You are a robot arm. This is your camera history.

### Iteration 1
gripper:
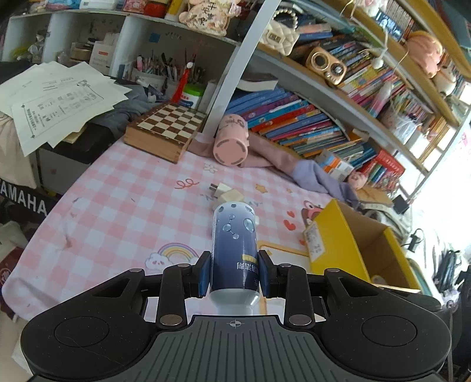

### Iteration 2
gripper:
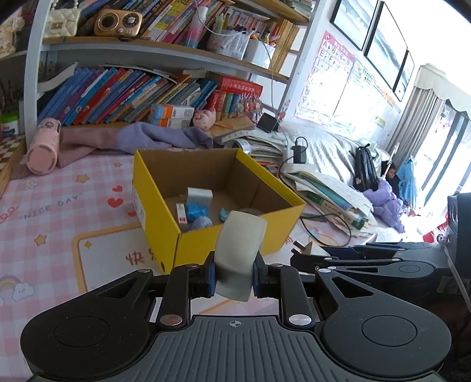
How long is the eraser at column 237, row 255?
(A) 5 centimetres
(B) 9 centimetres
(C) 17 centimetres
(A)
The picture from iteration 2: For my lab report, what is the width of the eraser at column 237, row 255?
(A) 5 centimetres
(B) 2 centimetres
(B)
